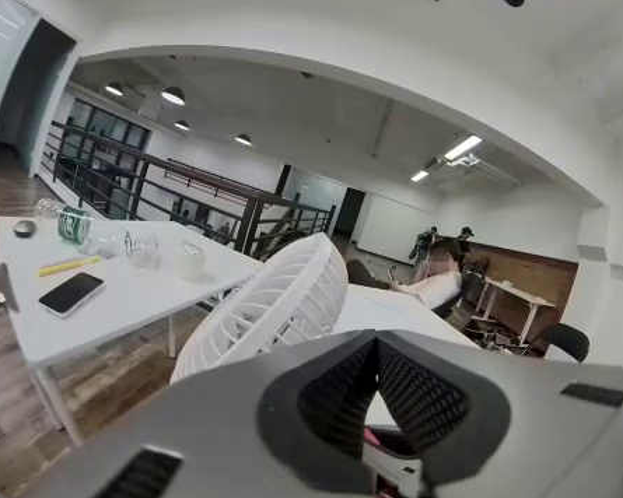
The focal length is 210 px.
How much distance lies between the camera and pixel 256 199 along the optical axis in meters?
1.57

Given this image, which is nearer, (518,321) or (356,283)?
(356,283)

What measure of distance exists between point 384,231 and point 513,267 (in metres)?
3.10

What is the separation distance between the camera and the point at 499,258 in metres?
2.93

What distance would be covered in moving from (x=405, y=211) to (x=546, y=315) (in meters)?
3.85

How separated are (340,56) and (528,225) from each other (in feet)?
12.14

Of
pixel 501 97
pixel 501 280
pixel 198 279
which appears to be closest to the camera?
pixel 198 279

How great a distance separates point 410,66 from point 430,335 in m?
1.81

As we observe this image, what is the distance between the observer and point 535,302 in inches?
65.20

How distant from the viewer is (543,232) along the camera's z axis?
6.303 feet

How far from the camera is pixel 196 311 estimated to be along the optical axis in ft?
5.20

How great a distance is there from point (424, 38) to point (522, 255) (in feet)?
11.46

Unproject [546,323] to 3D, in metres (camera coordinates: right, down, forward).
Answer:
(2.996, 1.169, 1.645)

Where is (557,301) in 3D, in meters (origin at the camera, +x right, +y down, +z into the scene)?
(3.094, 0.848, 1.540)

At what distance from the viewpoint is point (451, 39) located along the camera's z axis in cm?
98.6

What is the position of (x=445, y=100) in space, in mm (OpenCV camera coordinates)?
(944, -1121, 1110)

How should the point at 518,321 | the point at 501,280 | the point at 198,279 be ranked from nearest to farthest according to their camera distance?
the point at 198,279, the point at 518,321, the point at 501,280

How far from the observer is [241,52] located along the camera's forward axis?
4.694ft

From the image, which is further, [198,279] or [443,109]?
[443,109]

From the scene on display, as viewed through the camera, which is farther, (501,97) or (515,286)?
(515,286)

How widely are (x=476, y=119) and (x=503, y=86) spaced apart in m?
0.52

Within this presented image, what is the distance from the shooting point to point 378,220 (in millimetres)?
5097

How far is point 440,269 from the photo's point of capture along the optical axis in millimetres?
1299
